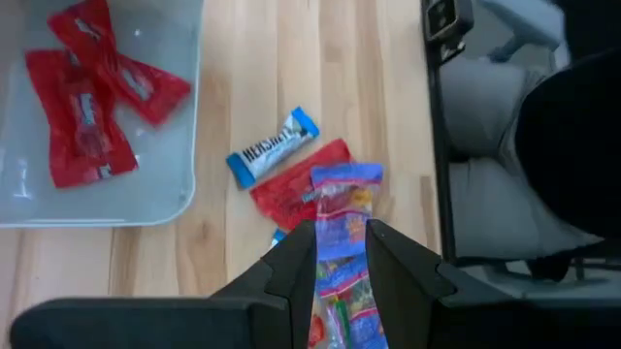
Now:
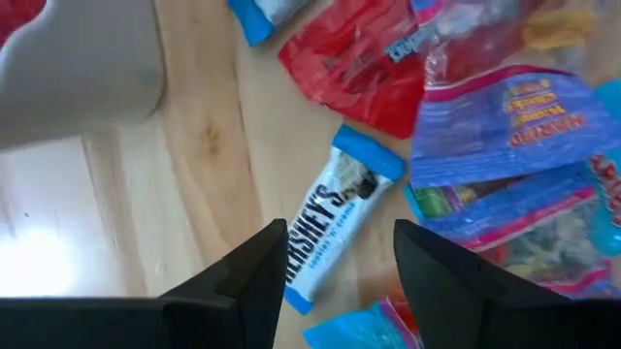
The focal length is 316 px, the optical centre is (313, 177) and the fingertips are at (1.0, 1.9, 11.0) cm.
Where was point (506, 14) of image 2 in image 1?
[345, 189]
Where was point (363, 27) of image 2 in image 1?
[291, 185]
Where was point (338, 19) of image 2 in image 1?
[281, 180]
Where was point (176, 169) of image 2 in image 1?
[177, 248]
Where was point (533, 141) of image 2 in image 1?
[357, 241]
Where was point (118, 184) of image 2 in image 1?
[131, 259]
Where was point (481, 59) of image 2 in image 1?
[338, 206]
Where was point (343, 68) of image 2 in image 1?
[281, 202]
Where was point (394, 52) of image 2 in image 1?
[304, 199]
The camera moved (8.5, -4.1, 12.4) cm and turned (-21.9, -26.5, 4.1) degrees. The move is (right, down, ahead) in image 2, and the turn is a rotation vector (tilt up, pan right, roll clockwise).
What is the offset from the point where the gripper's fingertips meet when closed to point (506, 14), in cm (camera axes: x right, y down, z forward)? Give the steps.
Match in image 1: (345, 189)
Lens distortion: small, but the point shifts too little to triangulate reliably
Depth by eye ≈ 11.2 cm
Right of the camera ≈ 7.0 cm
Down from the camera ≈ -5.9 cm
Offset = (right, down, depth) - fingertips = (7.0, -5.9, 11.2) - (1.0, 1.9, 11.0) = (6.0, -7.8, 0.2) cm
Between the fingers? no
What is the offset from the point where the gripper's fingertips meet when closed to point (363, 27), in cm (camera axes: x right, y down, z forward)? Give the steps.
Match in image 1: (291, 185)
Lens distortion: small
Without the rotation = (291, 185) rotated by (21.9, 26.5, -4.1) degrees = (446, 48)
Parallax in x = 446 - 363 = 83 px
Pixels from centre = 446 - 313 = 133 px
Depth = (focal length * move right - pixels from centre * move ahead) / parallax = (316 * 8.5 - 133 * 12.4) / 83 = (2686 - 1649.2) / 83 = 1036.8 / 83 = 12.5 cm
Right of the camera = (x - centre x) * depth / focal length = (363 - 313) * 12.5 / 316 = 2.0 cm
Down from the camera = (y - centre y) * depth / focal length = (27 - 177) * 12.5 / 316 = -5.9 cm
Offset = (right, down, depth) - fingertips = (2.0, -5.9, 12.5) - (1.0, 1.9, 11.0) = (1.0, -7.8, 1.5) cm
Between the fingers? no
